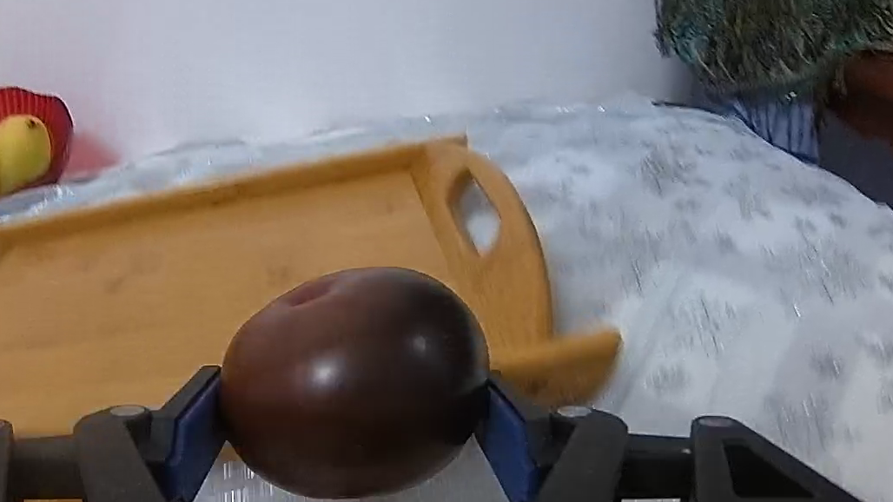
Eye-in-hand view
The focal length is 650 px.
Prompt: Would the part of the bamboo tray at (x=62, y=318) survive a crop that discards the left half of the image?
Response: no

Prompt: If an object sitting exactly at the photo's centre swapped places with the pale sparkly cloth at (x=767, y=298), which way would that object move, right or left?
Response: right

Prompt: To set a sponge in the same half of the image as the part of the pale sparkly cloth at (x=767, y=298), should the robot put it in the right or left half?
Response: right

